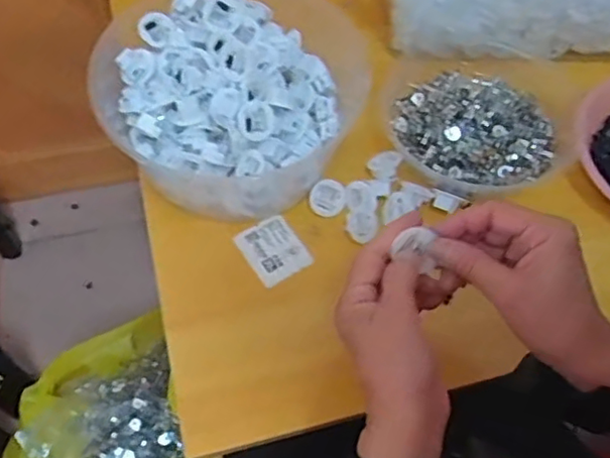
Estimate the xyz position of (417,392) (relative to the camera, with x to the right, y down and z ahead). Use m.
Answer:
(0.064, 0.093, 0.361)

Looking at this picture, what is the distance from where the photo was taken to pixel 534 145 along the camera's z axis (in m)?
0.61

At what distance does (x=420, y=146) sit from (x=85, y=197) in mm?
751

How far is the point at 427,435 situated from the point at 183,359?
21.0 centimetres

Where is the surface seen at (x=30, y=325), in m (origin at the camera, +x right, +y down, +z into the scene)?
(-0.455, 0.160, 1.057)

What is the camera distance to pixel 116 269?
1128mm

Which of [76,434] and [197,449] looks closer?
[197,449]

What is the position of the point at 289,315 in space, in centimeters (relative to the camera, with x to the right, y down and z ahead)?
(-1.2, 6.9, 50.9)

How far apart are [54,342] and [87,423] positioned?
0.30 metres

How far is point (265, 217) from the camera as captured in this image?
57.2 cm

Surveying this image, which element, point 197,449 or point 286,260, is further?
point 286,260

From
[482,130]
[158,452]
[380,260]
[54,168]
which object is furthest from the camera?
[54,168]

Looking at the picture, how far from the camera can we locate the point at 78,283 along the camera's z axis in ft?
3.61

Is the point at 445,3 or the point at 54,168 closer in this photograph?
the point at 445,3

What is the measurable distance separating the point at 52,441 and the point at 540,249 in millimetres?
660

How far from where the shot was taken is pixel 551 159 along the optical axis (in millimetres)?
602

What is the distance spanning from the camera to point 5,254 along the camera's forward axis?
3.583ft

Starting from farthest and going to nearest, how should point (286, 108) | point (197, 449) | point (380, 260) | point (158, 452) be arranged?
1. point (158, 452)
2. point (286, 108)
3. point (197, 449)
4. point (380, 260)

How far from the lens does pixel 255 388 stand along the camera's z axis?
48.0 cm

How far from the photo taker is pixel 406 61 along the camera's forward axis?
0.69 meters

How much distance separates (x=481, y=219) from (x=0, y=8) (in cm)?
69.0

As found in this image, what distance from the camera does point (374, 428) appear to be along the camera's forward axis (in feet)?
1.19

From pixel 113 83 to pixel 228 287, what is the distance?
20.7 cm
